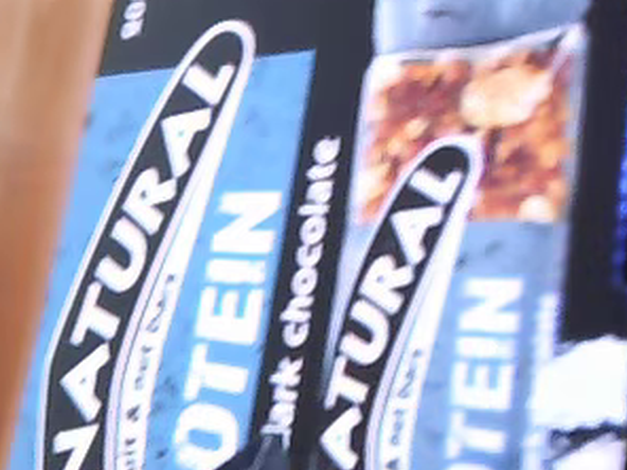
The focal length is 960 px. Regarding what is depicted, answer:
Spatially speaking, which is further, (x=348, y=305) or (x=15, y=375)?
(x=15, y=375)

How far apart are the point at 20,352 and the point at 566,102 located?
29.6 centimetres

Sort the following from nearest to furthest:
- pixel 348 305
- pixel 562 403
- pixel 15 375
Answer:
pixel 562 403 → pixel 348 305 → pixel 15 375

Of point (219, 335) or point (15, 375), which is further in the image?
point (15, 375)

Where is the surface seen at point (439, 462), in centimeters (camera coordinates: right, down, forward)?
(1.9, 3.4, 14.2)

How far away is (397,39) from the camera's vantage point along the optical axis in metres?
0.166

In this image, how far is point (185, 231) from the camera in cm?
19.3

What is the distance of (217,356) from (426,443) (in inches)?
1.98

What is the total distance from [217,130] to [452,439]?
8.4 centimetres

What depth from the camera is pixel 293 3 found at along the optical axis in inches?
7.35

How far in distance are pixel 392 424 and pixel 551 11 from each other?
0.226ft

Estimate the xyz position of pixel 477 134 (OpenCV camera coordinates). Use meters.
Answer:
(0.026, -0.016, 0.150)

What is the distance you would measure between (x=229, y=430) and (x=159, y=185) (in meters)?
0.056

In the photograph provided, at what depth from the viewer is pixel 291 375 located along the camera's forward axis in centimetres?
16.6

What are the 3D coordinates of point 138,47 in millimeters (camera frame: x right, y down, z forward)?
(-38, -41, 218)

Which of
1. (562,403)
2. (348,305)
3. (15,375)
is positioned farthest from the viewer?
(15,375)

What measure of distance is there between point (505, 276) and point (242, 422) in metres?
0.057

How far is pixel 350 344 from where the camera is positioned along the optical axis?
15.8 centimetres

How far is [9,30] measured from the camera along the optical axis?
44.7 cm

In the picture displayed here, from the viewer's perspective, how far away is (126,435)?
191 mm

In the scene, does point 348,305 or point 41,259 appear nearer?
point 348,305

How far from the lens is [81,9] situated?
0.412m

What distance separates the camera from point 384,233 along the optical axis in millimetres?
159
